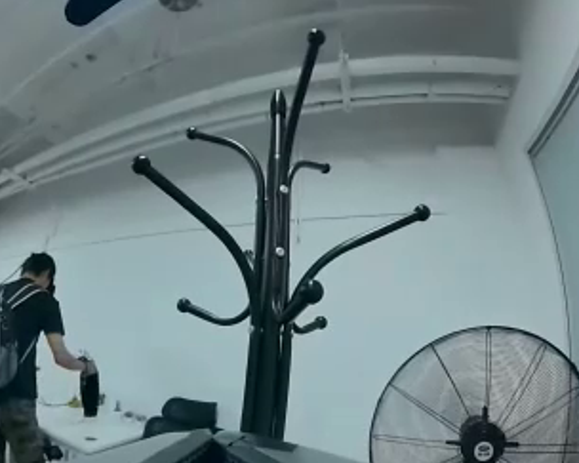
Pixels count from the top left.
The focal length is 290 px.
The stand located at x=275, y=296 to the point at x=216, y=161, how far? They're about 1.97m apart.
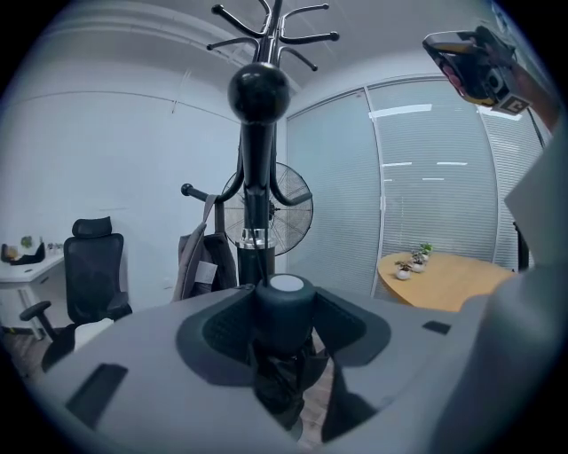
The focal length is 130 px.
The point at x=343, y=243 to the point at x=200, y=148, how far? They're about 1.73m apart.
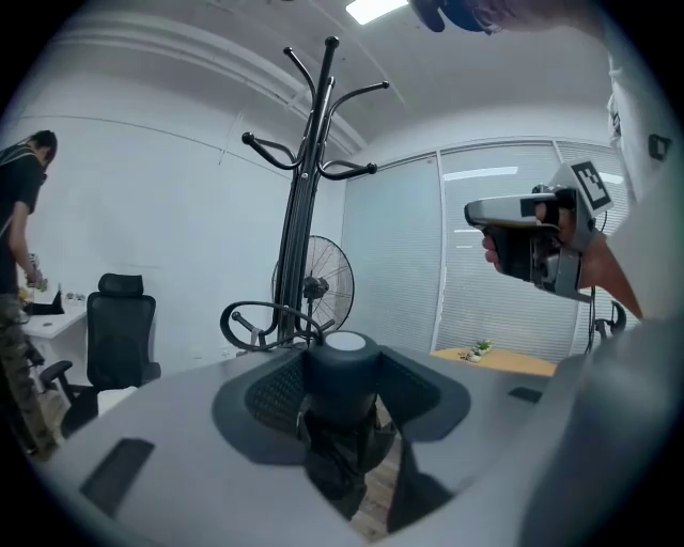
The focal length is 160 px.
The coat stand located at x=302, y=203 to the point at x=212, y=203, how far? They're about 1.33m apart.
